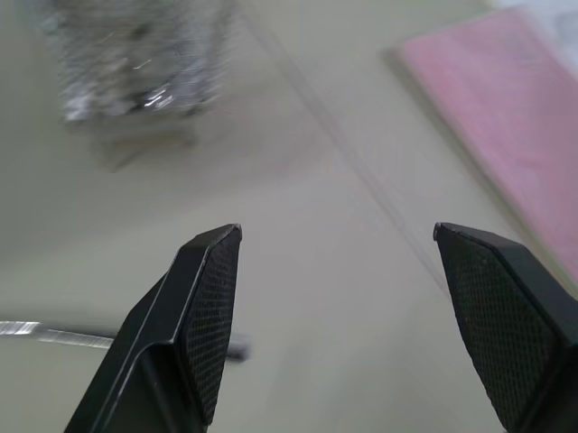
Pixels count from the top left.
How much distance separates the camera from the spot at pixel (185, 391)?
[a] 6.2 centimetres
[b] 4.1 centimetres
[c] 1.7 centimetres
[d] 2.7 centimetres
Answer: a
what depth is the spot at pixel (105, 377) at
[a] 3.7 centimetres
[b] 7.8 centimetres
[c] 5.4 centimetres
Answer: c
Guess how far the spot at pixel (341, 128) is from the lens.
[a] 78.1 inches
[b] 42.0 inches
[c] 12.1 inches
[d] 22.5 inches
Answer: c
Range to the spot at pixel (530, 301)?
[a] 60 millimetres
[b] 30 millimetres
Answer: a
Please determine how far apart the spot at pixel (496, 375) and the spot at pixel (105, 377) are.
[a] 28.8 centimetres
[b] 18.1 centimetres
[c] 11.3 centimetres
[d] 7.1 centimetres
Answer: d
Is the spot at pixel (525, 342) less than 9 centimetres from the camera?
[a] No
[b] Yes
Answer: b
